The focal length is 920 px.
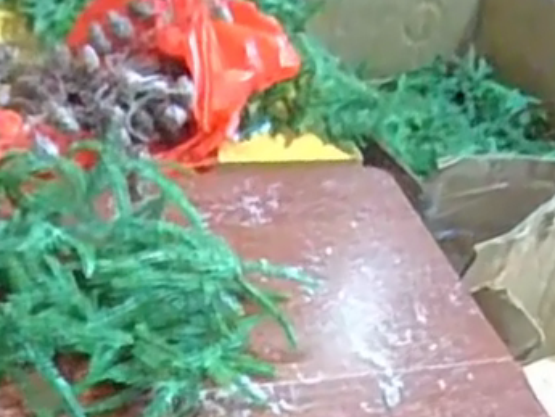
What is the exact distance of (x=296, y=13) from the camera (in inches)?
48.53

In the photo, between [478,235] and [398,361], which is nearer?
[398,361]

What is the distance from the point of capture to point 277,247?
2.563 ft

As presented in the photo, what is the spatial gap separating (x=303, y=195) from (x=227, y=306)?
0.24 m

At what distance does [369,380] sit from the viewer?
2.157 ft

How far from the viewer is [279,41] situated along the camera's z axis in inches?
36.80

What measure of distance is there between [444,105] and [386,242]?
72.8 cm

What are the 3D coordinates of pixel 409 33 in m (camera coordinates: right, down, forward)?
(0.229, -0.303, 1.609)

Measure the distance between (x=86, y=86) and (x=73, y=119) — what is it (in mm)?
56

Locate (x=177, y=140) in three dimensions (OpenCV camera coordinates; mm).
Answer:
(-100, -67, 919)

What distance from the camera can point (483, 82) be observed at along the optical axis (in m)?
1.51

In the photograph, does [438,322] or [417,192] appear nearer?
[438,322]

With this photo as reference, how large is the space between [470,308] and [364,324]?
9.6cm

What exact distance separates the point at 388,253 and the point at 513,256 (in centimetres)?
16.9

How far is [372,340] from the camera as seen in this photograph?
27.23 inches

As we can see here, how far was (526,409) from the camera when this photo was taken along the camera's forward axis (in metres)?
0.65

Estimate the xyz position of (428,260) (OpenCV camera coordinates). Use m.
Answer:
(0.130, 0.045, 0.788)

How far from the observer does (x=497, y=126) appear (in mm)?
1454

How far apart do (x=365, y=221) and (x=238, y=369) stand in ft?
0.79

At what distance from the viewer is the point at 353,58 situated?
1.62m
